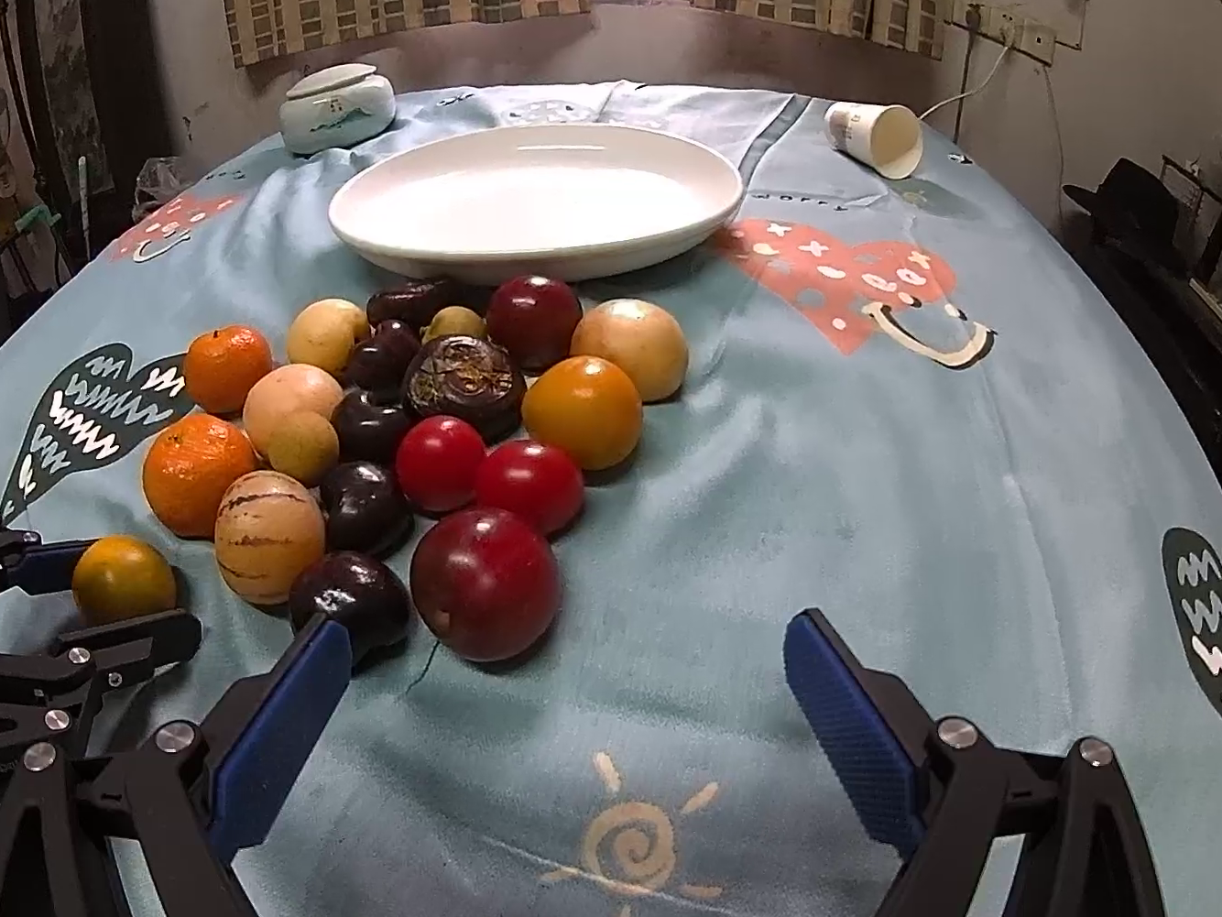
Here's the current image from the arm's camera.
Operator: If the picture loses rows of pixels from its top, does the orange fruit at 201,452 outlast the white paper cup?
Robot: Yes
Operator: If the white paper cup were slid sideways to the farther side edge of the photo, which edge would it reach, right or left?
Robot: Left
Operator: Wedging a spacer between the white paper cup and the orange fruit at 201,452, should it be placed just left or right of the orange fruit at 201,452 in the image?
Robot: Right
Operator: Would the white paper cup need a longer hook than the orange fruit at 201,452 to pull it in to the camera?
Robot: Yes
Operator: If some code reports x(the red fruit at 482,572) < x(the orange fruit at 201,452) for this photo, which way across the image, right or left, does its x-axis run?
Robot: Left
